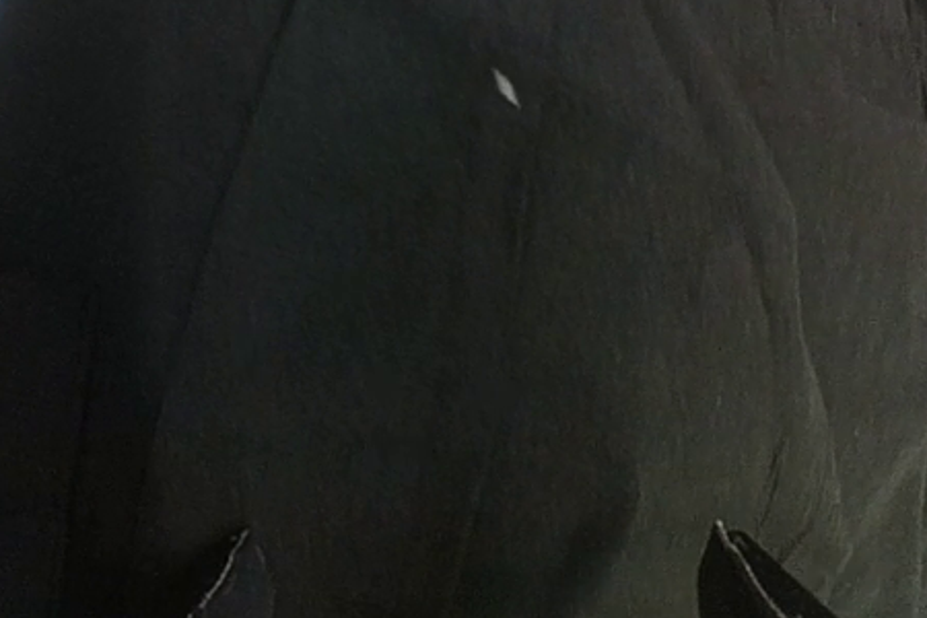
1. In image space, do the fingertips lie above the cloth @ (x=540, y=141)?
no
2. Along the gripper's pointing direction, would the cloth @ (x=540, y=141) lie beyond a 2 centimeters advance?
yes
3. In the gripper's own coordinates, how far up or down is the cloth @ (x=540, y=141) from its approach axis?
up by 5.1 centimeters
